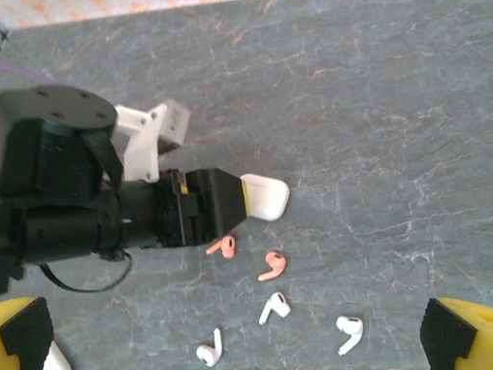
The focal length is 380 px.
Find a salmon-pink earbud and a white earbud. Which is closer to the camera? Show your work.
Salmon-pink earbud: pixel (274, 258), depth ~ 36.8 cm
White earbud: pixel (347, 325), depth ~ 32.5 cm
Compare the depths: 32.5 < 36.8
Closer: white earbud
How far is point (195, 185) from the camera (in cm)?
31.9
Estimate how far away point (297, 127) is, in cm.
44.2
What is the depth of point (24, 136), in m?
0.206
